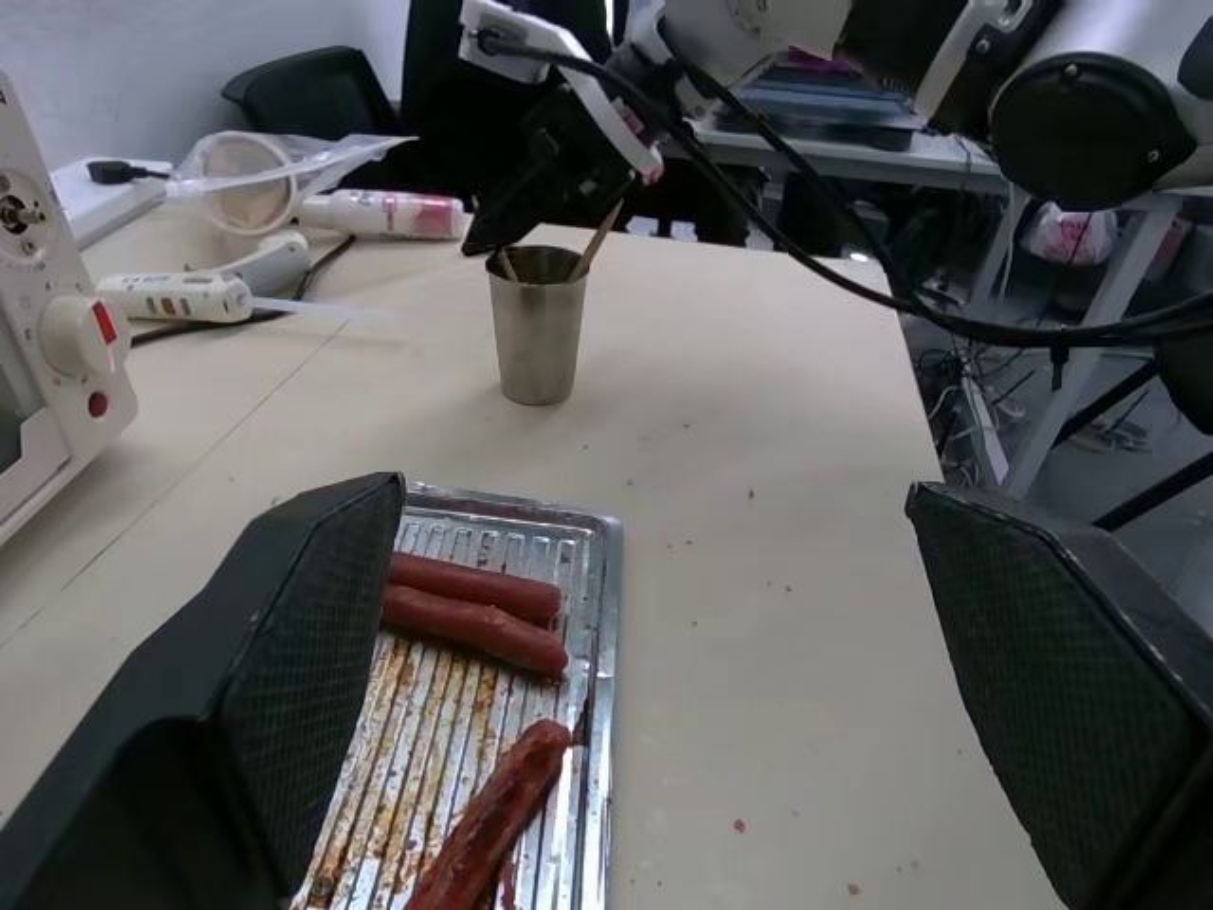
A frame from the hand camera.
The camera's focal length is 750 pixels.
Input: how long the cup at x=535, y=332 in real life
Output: 9.3 centimetres
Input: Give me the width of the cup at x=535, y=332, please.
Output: 5.0 centimetres
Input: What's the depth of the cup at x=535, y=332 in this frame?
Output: 42.5 centimetres
